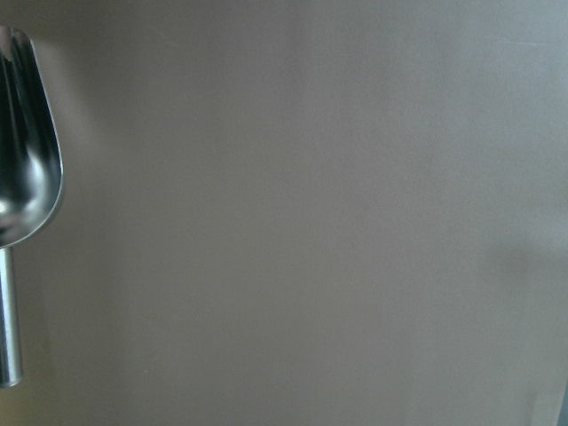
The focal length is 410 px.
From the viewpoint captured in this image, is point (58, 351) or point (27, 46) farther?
point (58, 351)

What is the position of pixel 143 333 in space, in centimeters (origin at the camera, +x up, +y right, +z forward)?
(-10.0, -11.7, 33.8)

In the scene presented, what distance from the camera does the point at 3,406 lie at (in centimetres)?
33.5

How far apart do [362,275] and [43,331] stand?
0.865ft

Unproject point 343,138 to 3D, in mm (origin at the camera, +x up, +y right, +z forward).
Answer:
(58, 46, 324)

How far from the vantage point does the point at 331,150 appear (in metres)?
0.325

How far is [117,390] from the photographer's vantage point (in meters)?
0.346

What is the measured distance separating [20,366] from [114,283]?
0.081 m

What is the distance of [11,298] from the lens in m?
0.271

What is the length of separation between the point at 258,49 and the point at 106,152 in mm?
135

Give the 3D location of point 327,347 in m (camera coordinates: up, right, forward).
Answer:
(-0.121, 0.038, 0.365)

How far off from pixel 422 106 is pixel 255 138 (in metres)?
0.136

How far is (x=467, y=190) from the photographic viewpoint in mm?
350

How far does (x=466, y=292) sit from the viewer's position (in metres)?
0.373

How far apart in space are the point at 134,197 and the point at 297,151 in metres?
0.130

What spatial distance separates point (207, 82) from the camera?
0.985ft

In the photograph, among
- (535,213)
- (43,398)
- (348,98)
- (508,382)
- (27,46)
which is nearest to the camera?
(27,46)

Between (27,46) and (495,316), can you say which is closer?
(27,46)

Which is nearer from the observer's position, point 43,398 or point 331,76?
point 331,76

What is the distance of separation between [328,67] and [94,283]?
0.809 ft

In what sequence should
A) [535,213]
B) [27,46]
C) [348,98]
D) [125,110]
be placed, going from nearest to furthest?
1. [27,46]
2. [125,110]
3. [348,98]
4. [535,213]

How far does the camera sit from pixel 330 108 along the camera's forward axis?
0.317 metres

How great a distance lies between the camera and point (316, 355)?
14.39 inches
